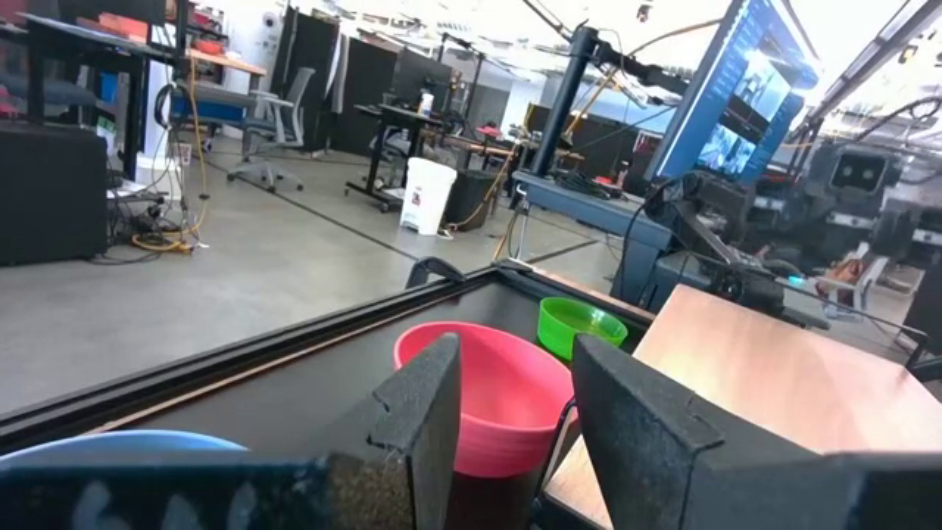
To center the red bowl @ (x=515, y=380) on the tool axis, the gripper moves 3 cm to the right and 18 cm down.
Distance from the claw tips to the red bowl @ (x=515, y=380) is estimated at 33 cm.
